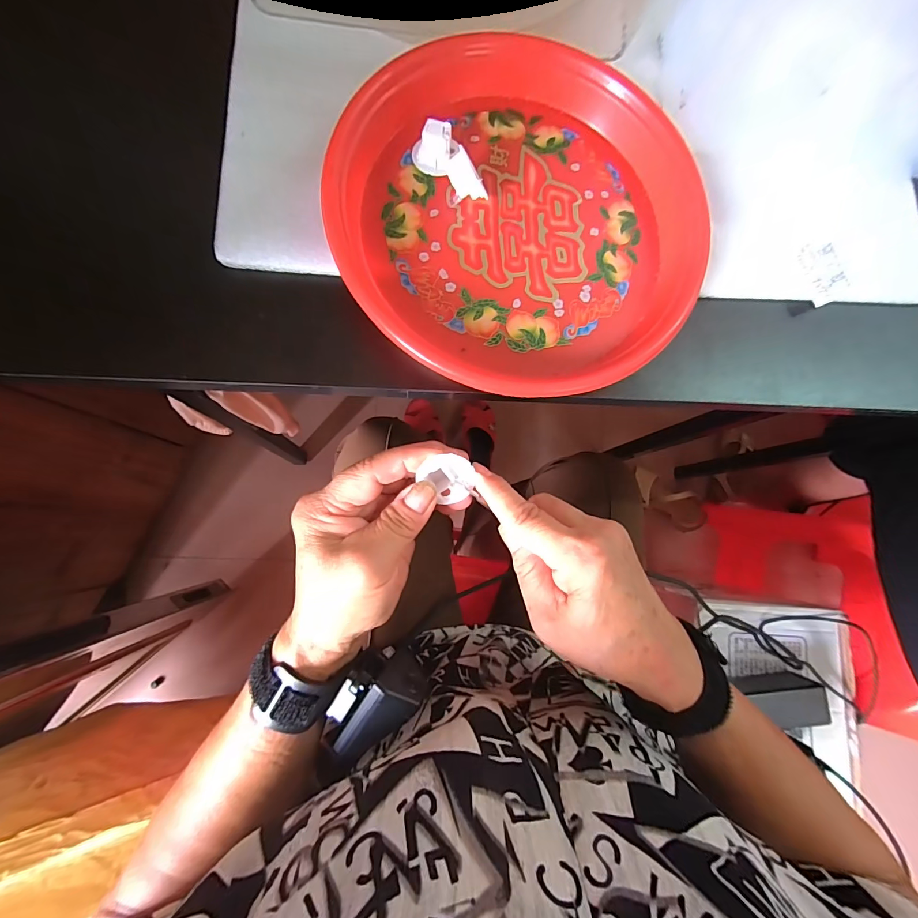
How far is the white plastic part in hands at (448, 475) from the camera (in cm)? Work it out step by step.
Edge pixels: (414, 479), (473, 479)
True size ~ 3.4 cm
Size in pixels = 473 - 414 = 59 px
Focal length ~ 400 px
Depth = focal length * true size / size in pixels = 400 * 3.4 / 59 = 23.1 cm
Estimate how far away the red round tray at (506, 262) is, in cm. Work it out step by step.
Edge pixels: (321, 219), (711, 219)
True size ~ 25.2 cm
Size in pixels = 711 - 321 = 390 px
Depth = focal length * true size / size in pixels = 400 * 25.2 / 390 = 25.8 cm
